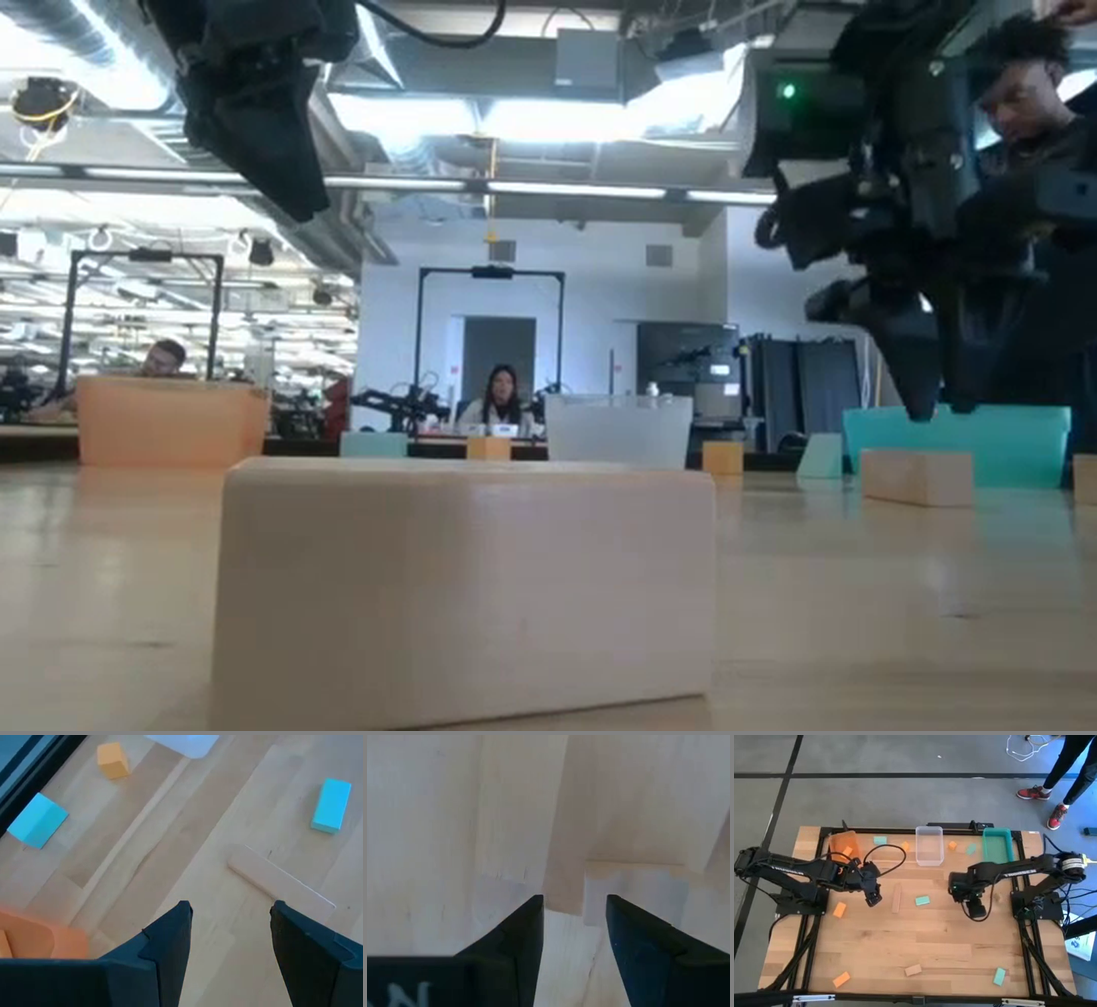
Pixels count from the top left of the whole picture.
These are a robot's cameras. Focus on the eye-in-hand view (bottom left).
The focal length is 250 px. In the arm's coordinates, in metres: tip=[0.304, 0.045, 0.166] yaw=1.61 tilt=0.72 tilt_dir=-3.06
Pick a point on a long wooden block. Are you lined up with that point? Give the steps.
Long wooden block: at (280, 882)
Going straight down, the gripper lands at: (221, 947)
Gap right in the image ~ 0.067 m
Gap up in the image ~ 0.068 m
Image right, in the arm's axes = (cos(yaw), sin(yaw)) = (cos(1.61), sin(1.61)) = (-0.039, 0.999)
Image up, in the arm's axes = (-sin(yaw), cos(yaw)) = (-0.999, -0.039)
Move = gap right * image right + gap up * image up = 0.067 * (-0.039, 0.999) + 0.068 * (-0.999, -0.039) = (-0.071, 0.064) m
Target = tip + move = (0.304, 0.045) + (-0.071, 0.064) = (0.233, 0.109) m
Distance to move = sqrt((-0.071)**2 + 0.064**2) = 0.096 m
Lined up (within 0.02 m)? 0.096 >= 0.02, so no
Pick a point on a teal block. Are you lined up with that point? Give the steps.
Teal block: at (331, 804)
Going straight down, the gripper lands at: (221, 947)
Gap right in the image ~ 0.128 m
Gap up in the image ~ 0.154 m
Image right, in the arm's axes = (cos(yaw), sin(yaw)) = (cos(1.61), sin(1.61)) = (-0.039, 0.999)
Image up, in the arm's axes = (-sin(yaw), cos(yaw)) = (-0.999, -0.039)
Move = gap right * image right + gap up * image up = 0.128 * (-0.039, 0.999) + 0.154 * (-0.999, -0.039) = (-0.159, 0.122) m
Target = tip + move = (0.304, 0.045) + (-0.159, 0.122) = (0.145, 0.167) m
Distance to move = sqrt((-0.159)**2 + 0.122**2) = 0.200 m
Lined up (within 0.02 m)? 0.200 >= 0.02, so no
